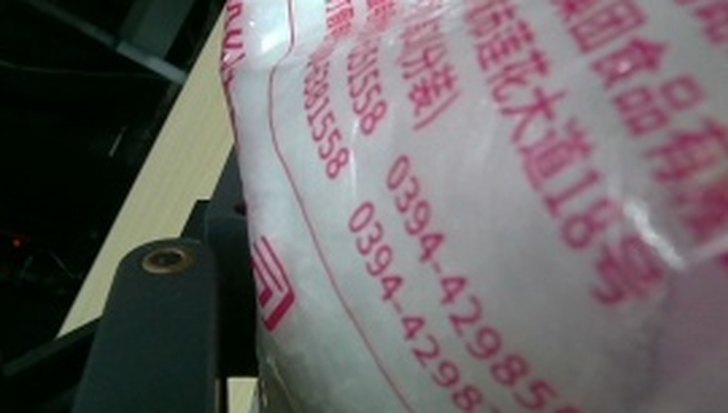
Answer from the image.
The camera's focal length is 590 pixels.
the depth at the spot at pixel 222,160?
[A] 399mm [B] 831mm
[A]
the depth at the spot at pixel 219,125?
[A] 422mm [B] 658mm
[A]
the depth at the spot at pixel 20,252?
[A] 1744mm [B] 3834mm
[A]
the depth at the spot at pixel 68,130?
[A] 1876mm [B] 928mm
[A]
